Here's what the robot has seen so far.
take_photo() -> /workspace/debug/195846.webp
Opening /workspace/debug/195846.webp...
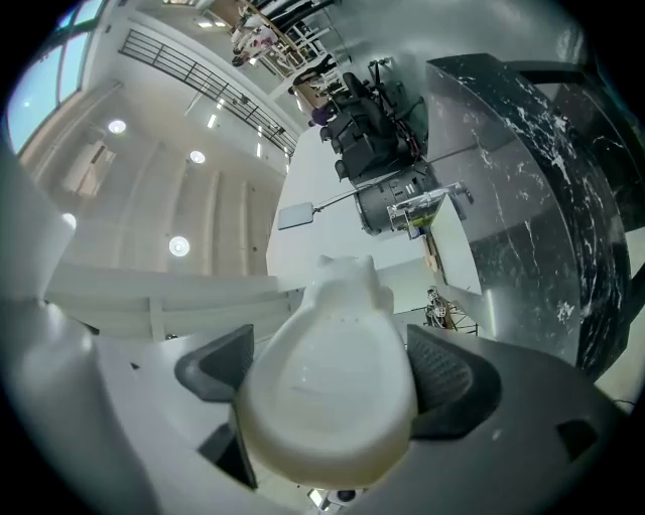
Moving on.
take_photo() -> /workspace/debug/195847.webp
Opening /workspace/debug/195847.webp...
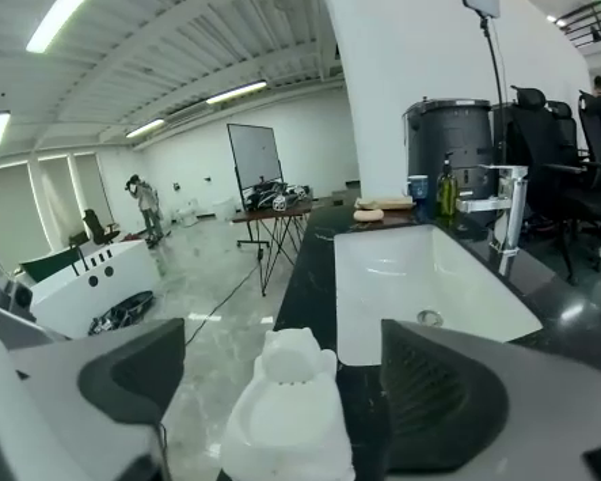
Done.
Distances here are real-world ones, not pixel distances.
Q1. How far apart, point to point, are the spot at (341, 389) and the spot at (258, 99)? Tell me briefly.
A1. approx 5.06 metres

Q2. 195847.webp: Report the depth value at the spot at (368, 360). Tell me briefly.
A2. Roughly 0.22 metres.

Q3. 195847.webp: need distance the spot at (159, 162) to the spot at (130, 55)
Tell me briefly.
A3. About 3.75 metres.

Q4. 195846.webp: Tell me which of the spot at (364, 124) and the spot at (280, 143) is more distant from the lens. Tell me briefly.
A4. The spot at (280, 143) is further.

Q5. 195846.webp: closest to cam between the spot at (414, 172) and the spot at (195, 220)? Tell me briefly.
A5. The spot at (414, 172) is nearer.

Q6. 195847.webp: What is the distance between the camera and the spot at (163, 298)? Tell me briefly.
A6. I'd say 2.02 metres.

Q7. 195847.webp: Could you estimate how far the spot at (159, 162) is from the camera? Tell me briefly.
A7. That's 4.73 metres.

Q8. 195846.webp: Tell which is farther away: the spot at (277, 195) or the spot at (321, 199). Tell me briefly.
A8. The farther one is the spot at (277, 195).

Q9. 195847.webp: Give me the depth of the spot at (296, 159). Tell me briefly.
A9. 4.54 metres, roughly.

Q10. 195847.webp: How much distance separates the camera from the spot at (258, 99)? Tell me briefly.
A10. Roughly 3.91 metres.

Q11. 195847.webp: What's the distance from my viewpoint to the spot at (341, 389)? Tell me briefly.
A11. Depth: 0.20 metres.

